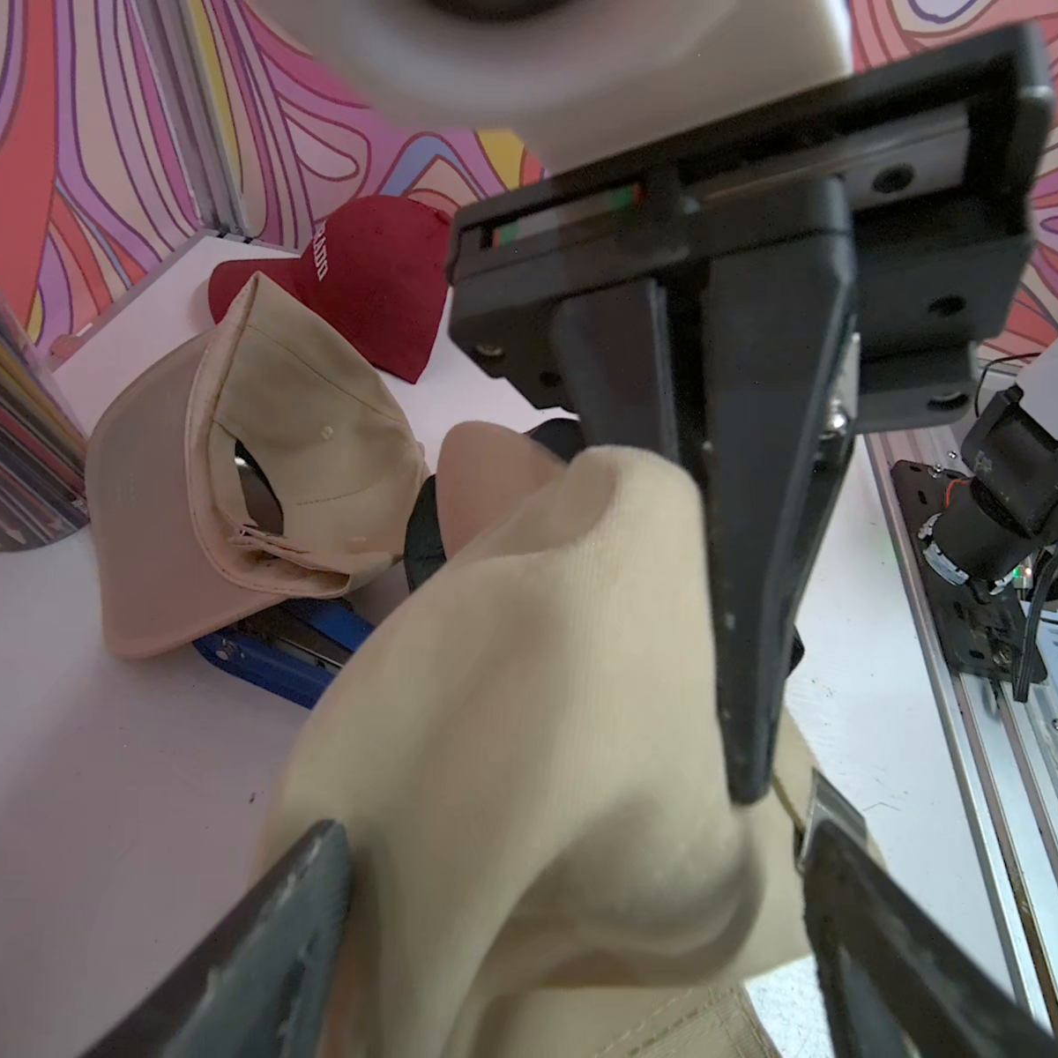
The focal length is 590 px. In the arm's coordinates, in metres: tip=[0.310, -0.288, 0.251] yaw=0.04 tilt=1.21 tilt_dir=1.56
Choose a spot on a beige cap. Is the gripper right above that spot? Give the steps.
Beige cap: pixel (264, 383)
Where the gripper would land: (503, 1011)
Error right in the image ≈ -0.178 m
Error up in the image ≈ 0.294 m
Image right, in the arm's axes = (cos(yaw), sin(yaw)) = (cos(0.04), sin(0.04)) = (0.999, 0.040)
Image up, in the arm's axes = (-sin(yaw), cos(yaw)) = (-0.040, 0.999)
Move = error right × image right + error up × image up = -0.178 × (0.999, 0.040) + 0.294 × (-0.040, 0.999) = (-0.190, 0.287) m
Target = tip + move = (0.310, -0.288) + (-0.190, 0.287) = (0.120, -0.001) m
Distance to move = √((-0.190)² + 0.287²) = 0.344 m
Lined up (within 0.02 m)? 0.344 ≥ 0.02, so no
